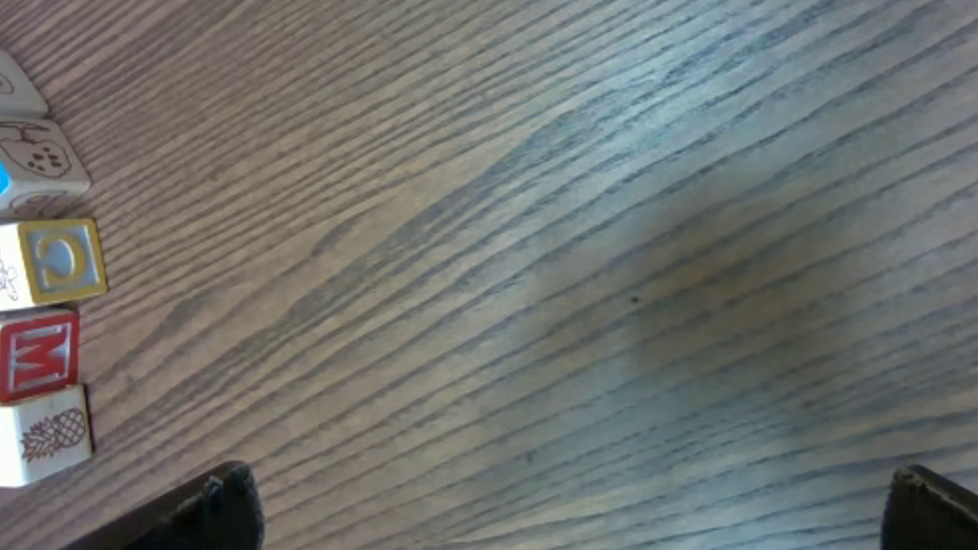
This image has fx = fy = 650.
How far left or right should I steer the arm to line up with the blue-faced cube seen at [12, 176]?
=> Looks like 0.191 metres to the left.
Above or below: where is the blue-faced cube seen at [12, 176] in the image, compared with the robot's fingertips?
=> The blue-faced cube seen at [12, 176] appears above the robot's fingertips in the image.
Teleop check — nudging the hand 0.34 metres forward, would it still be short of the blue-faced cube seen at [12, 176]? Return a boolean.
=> false
